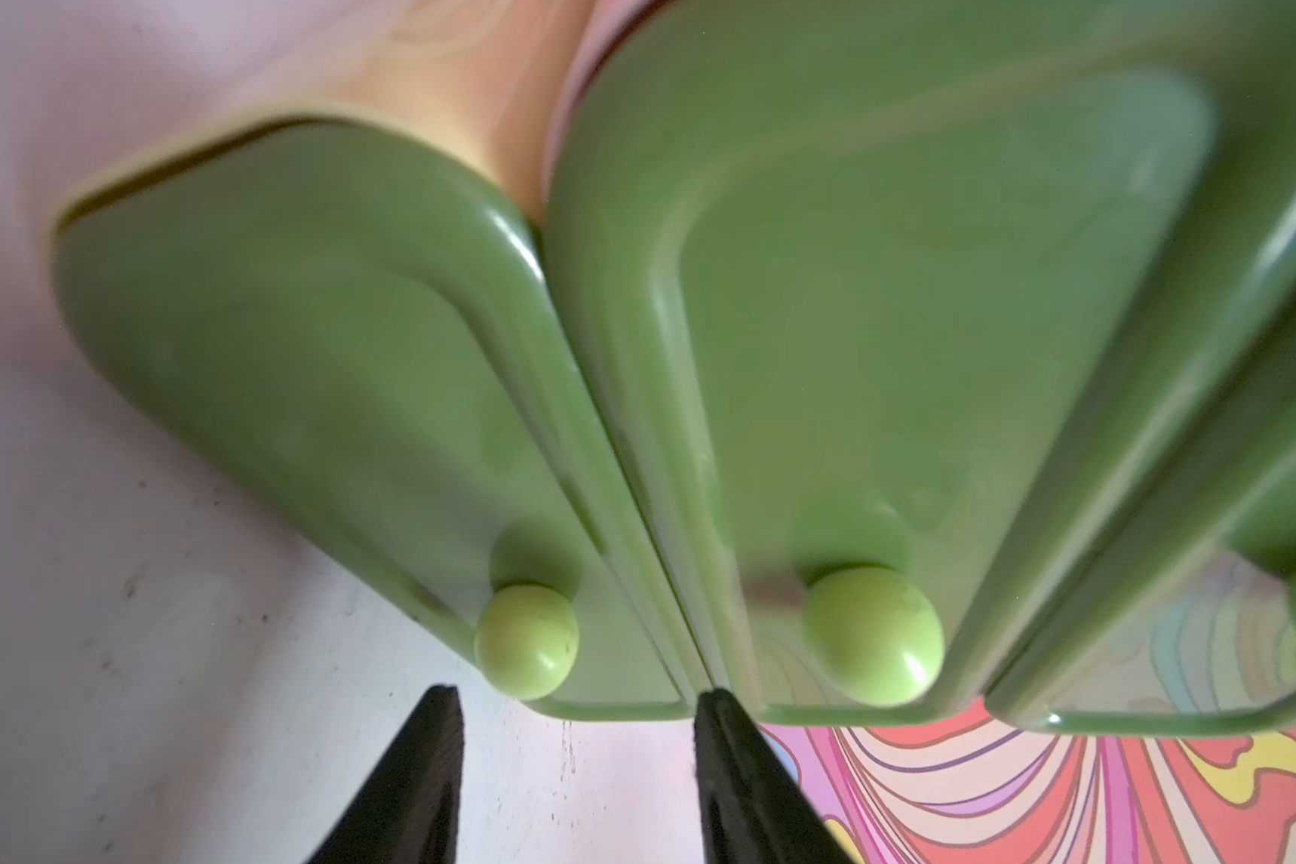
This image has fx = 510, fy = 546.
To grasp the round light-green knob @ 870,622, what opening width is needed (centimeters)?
Somewhere near 2.3 centimeters.
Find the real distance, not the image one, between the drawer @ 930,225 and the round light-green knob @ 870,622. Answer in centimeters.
roughly 6.8 centimeters
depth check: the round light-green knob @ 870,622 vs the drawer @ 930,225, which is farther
the round light-green knob
